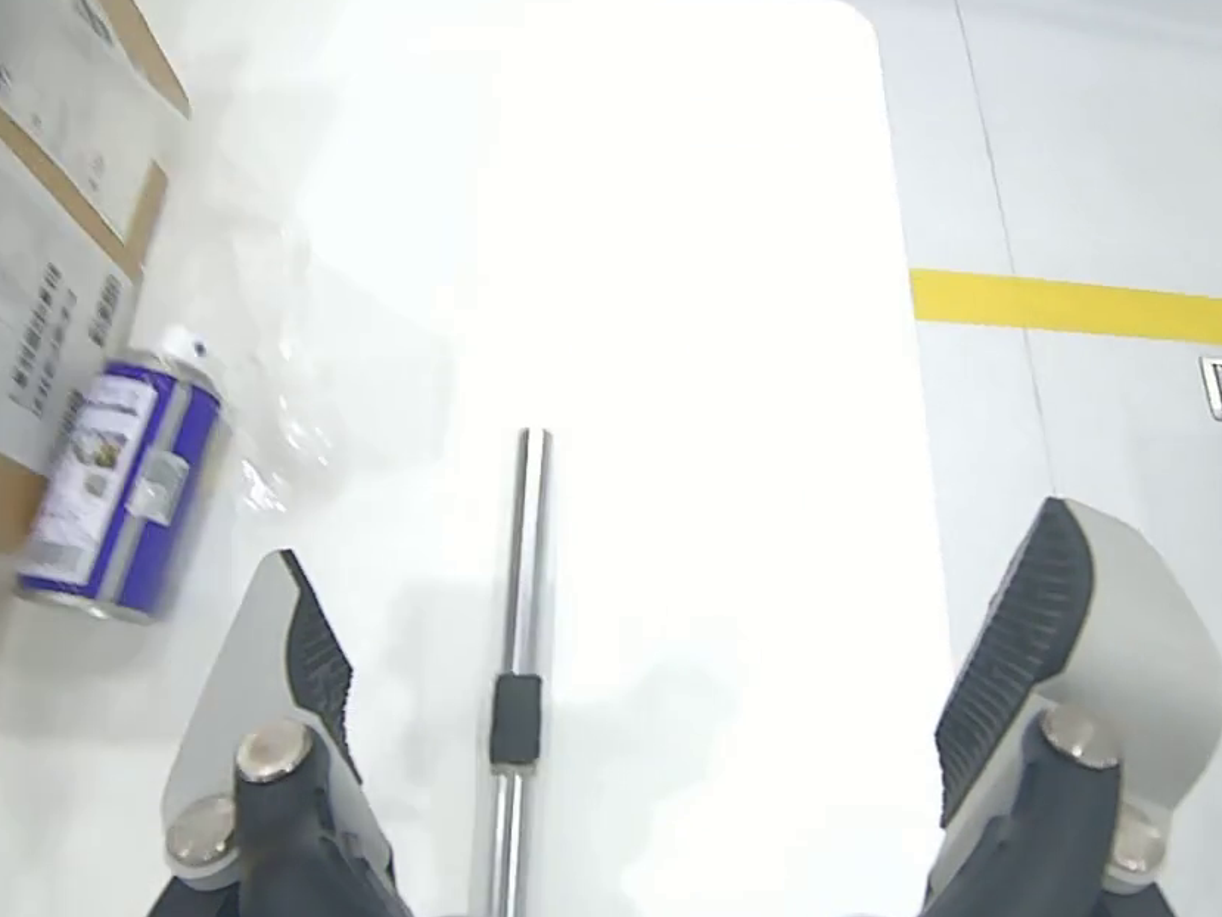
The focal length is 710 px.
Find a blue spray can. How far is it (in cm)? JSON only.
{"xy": [124, 471], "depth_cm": 24.8}
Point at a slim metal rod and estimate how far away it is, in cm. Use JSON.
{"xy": [529, 563], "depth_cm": 29.2}
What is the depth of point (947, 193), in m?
1.168
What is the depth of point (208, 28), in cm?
35.1
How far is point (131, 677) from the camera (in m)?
0.265
